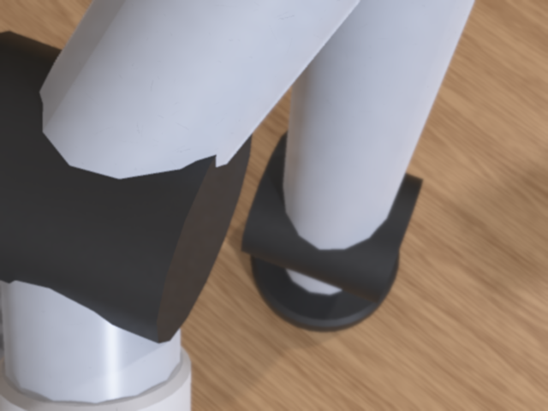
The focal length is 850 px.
- distance from camera to the point at (x=435, y=403): 24.9 inches
- Distance (the point at (x=114, y=53), the point at (x=110, y=143)): 1.1 inches
- the point at (x=110, y=143) z-depth: 10.2 inches
- range offset the point at (x=395, y=265) behind the point at (x=271, y=231): 4.4 inches
- the point at (x=449, y=16) depth estimate: 11.7 inches
- the point at (x=435, y=403) distance from the point at (x=271, y=231): 8.4 inches
